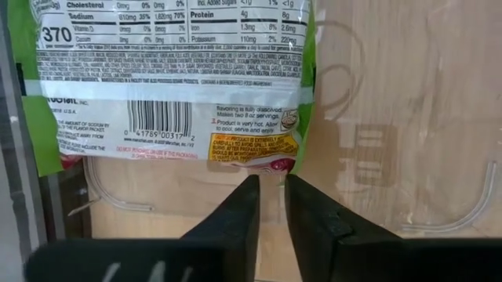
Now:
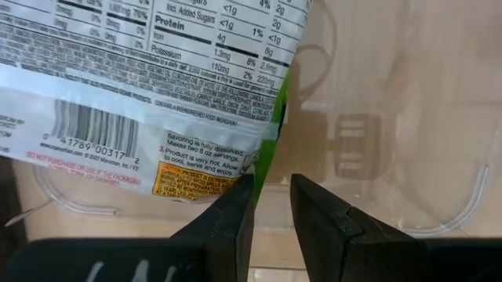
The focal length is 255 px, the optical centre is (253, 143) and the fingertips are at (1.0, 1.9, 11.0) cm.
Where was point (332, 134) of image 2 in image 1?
[352, 143]
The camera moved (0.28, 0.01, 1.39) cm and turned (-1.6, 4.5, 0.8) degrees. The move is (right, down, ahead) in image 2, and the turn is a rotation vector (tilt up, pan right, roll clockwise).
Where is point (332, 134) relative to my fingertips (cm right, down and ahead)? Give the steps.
In image 1: (352, 143)
Lens distortion: small
With the camera's turn undone = (352, 143) rotated by (1.6, -4.5, -0.8) degrees = (330, 135)
Shift in x = 330 - 332 = -2 px, too small to triangulate
Depth by eye ≈ 12.0 cm
Right of the camera = (x - centre x) * depth / focal length = (332 - 253) * 12.0 / 255 = 3.7 cm
Down from the camera = (y - centre y) * depth / focal length = (134 - 143) * 12.0 / 255 = -0.4 cm
Offset = (right, down, depth) - fingertips = (3.7, -0.4, 12.0) - (1.0, 1.9, 11.0) = (2.7, -2.3, 1.0) cm
Between the fingers? no
